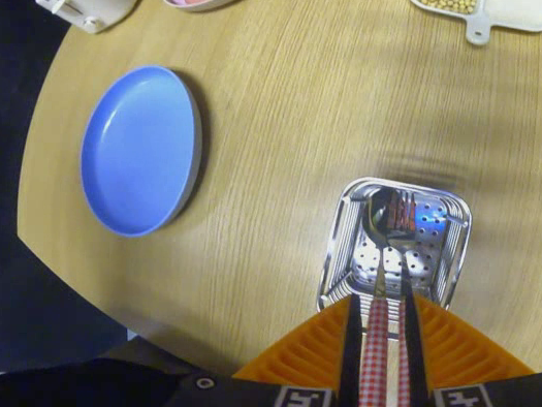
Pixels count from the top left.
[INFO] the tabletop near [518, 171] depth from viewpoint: 0.212 m.
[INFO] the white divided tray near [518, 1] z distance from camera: 0.187 m.
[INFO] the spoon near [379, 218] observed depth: 0.238 m.
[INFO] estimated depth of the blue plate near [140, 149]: 0.372 m.
